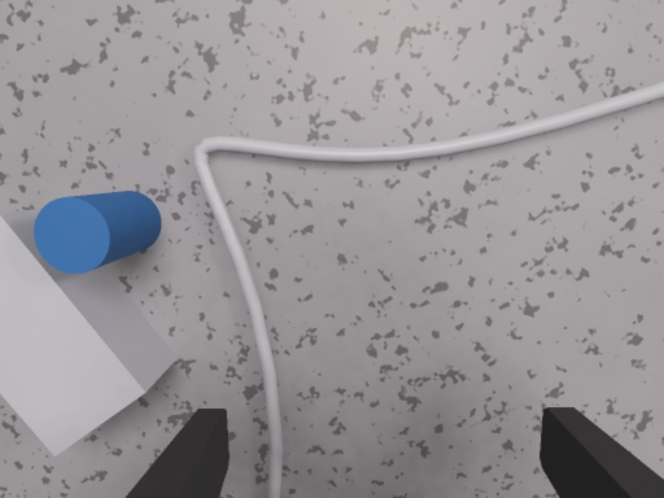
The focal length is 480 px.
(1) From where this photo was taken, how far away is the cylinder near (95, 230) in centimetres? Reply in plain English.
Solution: Looks like 13.1 centimeters.
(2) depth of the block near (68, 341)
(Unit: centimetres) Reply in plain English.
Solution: The camera is 14.6 centimeters from the block near (68, 341).
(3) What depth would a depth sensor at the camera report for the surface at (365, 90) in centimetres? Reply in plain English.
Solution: Looks like 15.6 centimeters.
